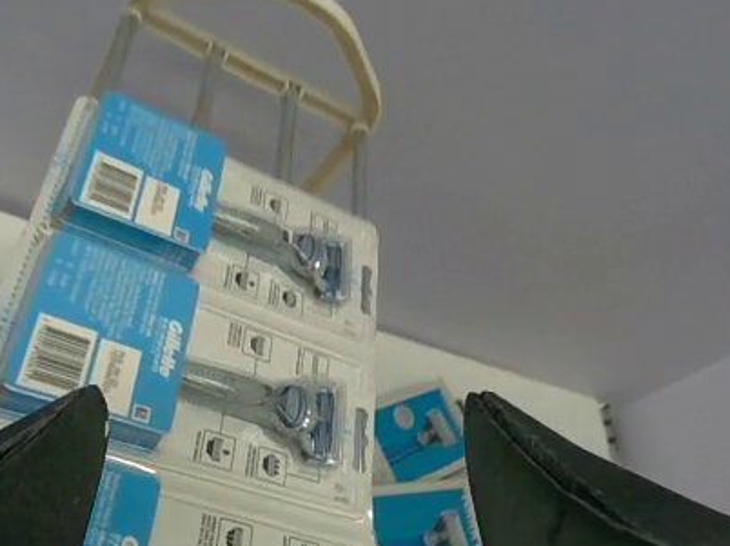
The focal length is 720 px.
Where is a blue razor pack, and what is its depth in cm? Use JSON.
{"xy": [104, 320], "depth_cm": 30.2}
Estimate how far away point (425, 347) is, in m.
0.967
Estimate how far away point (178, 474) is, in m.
0.309
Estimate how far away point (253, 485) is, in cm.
32.6
